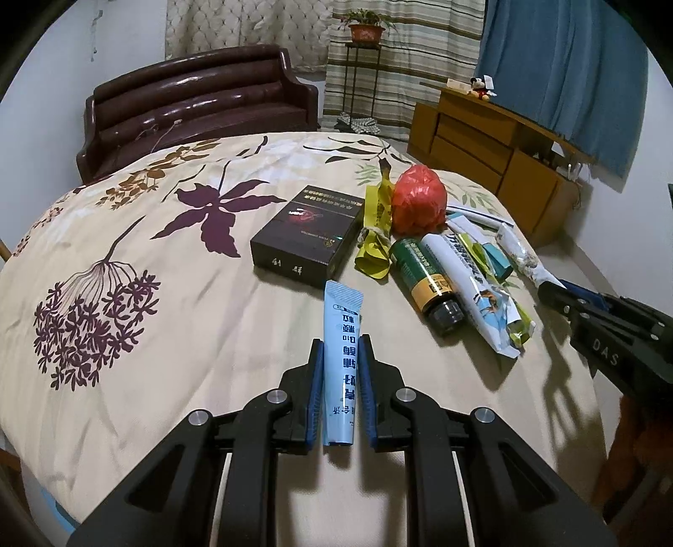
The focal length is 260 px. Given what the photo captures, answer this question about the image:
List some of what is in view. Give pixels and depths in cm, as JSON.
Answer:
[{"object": "green bottle", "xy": [425, 280], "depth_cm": 15.2}, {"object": "flowered tablecloth", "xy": [126, 236], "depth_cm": 18.5}, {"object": "light blue sachet", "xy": [342, 337], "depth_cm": 11.8}, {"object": "long white milk-powder packet", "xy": [471, 290], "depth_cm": 13.8}, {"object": "red plastic bag", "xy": [419, 200], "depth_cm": 19.0}, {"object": "crumpled yellow wrapper", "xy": [372, 244], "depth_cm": 18.1}]

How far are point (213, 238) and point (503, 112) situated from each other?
1.56 meters

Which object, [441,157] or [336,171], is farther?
[441,157]

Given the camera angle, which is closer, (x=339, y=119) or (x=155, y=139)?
(x=155, y=139)

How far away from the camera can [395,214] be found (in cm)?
19.9

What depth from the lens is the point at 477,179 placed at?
4.596ft

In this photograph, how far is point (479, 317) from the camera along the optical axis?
12.9 centimetres

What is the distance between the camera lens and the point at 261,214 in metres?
0.21

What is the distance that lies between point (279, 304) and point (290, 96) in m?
2.30

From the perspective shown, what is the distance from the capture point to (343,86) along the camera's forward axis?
1.90 metres

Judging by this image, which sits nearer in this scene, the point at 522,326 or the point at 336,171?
the point at 522,326

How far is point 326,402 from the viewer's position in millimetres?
99

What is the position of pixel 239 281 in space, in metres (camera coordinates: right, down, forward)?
(-0.067, -0.001, 0.163)

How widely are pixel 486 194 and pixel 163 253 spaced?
37.0 cm

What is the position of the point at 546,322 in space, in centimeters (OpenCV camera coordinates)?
(16.4, 3.2, 15.7)

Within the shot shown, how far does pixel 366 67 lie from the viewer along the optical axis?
1663 millimetres

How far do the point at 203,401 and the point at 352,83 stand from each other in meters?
2.53

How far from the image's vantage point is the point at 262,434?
6.0 centimetres
